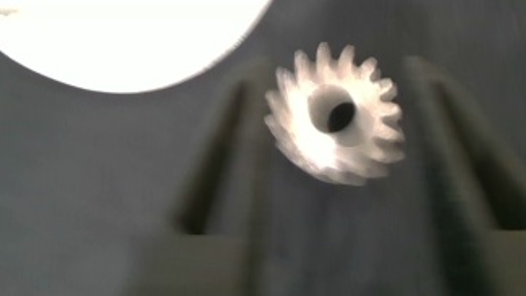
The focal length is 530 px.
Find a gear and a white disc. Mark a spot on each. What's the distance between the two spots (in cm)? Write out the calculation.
Gear: at (339, 152), depth ≈ 13.4 cm
White disc: at (123, 25), depth ≈ 19.6 cm
Difference in the image plane ≈ 8.5 cm
Depth difference = 19.6 − 13.4 = 6.2 cm
Distance = √(difference in the image plane² + depth difference²) = √(8.5² + 6.2²) = 10.5 cm
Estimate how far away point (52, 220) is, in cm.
21.9
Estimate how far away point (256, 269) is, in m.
0.079
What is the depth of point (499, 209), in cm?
8.9
